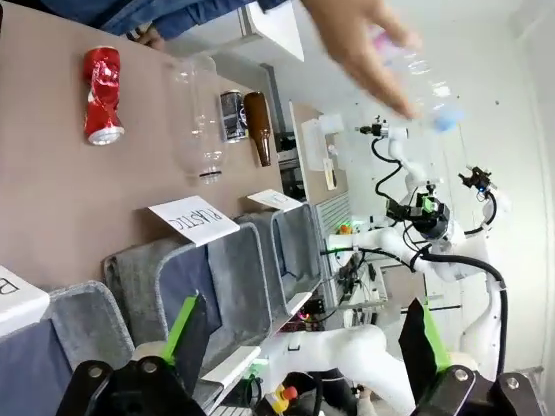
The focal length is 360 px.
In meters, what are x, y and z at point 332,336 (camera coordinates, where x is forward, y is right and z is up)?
(0.912, 0.146, -0.340)

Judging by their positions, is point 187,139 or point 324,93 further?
point 324,93

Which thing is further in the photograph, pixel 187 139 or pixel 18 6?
pixel 187 139

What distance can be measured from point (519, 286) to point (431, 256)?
3.020m

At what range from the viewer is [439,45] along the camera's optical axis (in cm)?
303.3

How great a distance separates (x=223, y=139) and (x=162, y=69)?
225mm

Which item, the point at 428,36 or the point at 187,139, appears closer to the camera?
the point at 187,139

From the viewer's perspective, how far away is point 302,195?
2.172 metres

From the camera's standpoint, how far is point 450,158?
3168 millimetres

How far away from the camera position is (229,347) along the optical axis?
0.630 metres

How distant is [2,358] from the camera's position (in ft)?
0.899

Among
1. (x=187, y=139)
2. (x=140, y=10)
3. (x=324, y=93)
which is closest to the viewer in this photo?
(x=140, y=10)

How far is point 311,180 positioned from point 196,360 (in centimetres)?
187.9

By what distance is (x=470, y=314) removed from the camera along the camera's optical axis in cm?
320.4

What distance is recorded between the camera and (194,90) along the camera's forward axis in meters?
0.711

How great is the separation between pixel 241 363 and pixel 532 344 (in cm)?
392.3

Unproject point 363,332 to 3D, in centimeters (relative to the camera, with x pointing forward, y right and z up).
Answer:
(87.6, 22.1, -31.9)

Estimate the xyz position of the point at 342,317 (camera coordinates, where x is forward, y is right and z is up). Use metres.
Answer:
(2.039, 0.382, -0.641)

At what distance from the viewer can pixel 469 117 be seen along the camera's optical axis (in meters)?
3.054

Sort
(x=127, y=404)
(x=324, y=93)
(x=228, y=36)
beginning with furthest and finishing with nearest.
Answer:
(x=324, y=93)
(x=228, y=36)
(x=127, y=404)

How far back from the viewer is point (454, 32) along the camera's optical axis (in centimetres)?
294.1

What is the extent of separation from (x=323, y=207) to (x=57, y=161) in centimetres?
181.6

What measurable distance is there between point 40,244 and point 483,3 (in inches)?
133.04
